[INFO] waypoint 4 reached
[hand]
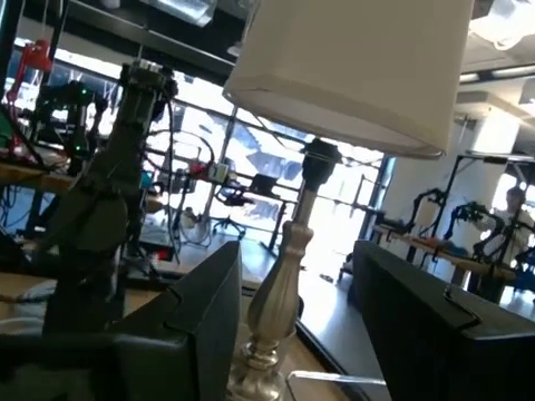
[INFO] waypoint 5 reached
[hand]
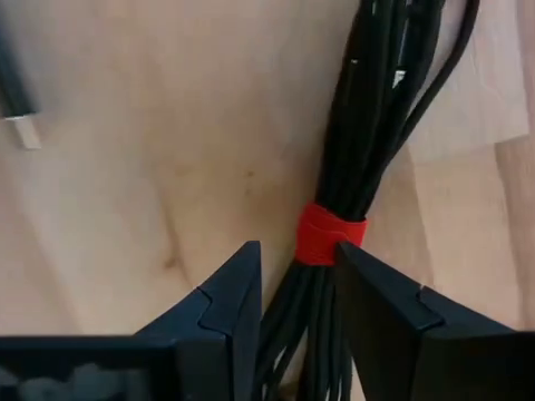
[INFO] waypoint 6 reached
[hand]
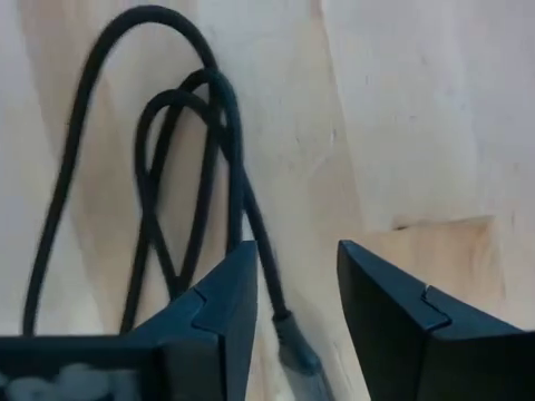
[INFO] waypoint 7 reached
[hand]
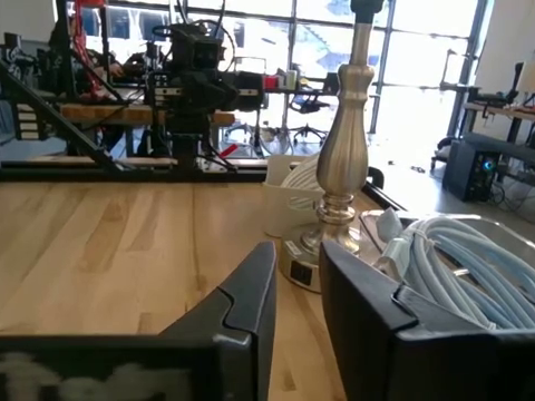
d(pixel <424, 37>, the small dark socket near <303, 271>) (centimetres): 467.0
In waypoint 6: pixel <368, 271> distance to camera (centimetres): 8.6
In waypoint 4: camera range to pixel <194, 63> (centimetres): 434.1
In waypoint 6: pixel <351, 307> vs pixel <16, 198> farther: pixel <16, 198>
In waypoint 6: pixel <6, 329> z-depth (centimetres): 16.9
